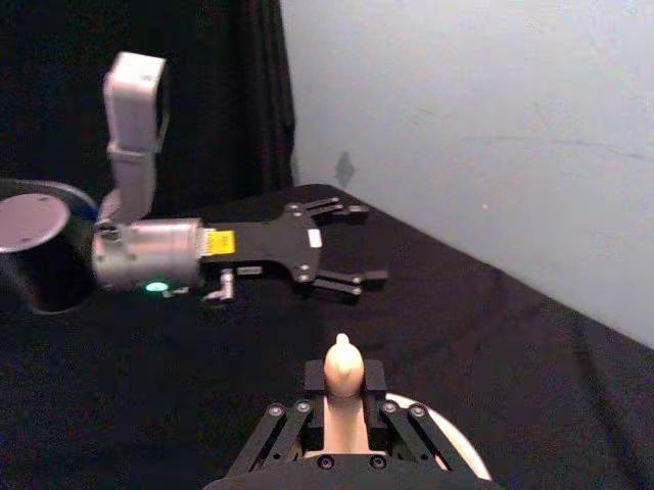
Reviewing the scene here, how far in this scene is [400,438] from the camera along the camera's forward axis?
4.79 inches

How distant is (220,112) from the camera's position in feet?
2.849

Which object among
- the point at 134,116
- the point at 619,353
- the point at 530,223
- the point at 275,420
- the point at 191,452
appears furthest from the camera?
the point at 530,223

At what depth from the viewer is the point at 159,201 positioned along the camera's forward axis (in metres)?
0.871

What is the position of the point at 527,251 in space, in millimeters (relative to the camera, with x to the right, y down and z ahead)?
(247, 8, 486)

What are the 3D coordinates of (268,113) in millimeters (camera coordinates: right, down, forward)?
(-124, -290, 885)

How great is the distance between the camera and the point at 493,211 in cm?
51.5

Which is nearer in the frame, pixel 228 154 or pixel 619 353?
pixel 619 353

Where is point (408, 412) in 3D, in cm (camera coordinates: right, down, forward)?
(2.8, 5.5, 13.2)

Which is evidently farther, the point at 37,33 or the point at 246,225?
the point at 37,33

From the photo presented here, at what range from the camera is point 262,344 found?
0.417 m

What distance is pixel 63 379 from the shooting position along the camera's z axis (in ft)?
1.247

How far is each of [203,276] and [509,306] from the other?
0.334 meters

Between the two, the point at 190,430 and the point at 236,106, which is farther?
the point at 236,106

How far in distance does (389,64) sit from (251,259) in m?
0.430

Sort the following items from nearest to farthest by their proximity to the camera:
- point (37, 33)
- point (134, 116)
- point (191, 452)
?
1. point (134, 116)
2. point (191, 452)
3. point (37, 33)

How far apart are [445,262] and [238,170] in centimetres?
56.7

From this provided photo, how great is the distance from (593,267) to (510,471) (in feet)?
0.813

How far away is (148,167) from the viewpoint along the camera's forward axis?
24.9 centimetres

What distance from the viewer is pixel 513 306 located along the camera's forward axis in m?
0.450

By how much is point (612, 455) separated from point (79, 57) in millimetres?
928

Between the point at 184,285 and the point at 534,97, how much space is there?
1.314 ft

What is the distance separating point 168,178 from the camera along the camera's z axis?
33.90 inches
